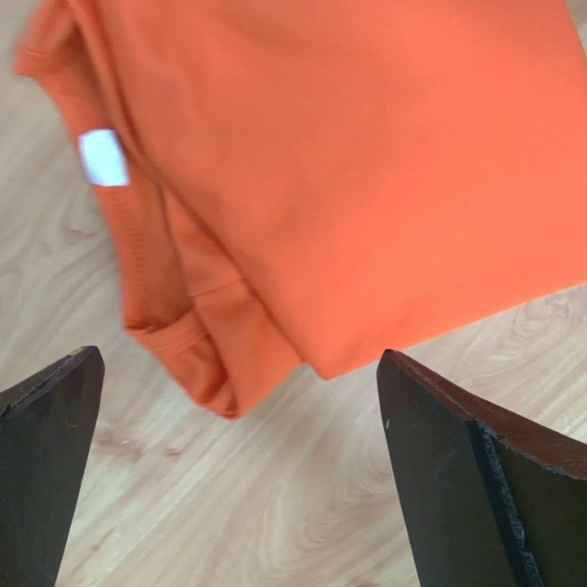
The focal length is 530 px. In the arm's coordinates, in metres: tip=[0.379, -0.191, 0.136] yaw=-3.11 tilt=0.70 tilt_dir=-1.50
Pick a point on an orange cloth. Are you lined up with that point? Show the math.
Orange cloth: at (370, 194)
Going straight down, the gripper lands at: (247, 300)
Gap right in the image ≈ 0.053 m
Gap up in the image ≈ 0.050 m
Image right, in the arm's axes = (cos(yaw), sin(yaw)) = (cos(-3.11), sin(-3.11)) = (-1.000, -0.032)
Image up, in the arm's axes = (-sin(yaw), cos(yaw)) = (0.032, -1.000)
Move = gap right × image right + gap up × image up = 0.053 × (-1.000, -0.032) + 0.050 × (0.032, -1.000) = (-0.051, -0.052) m
New position = tip + move = (0.379, -0.191) + (-0.051, -0.052) = (0.328, -0.243) m
Length of the move = √((-0.051)² + (-0.052)²) = 0.073 m
Lined up (within 0.02 m)? 0.073 ≥ 0.02, so no
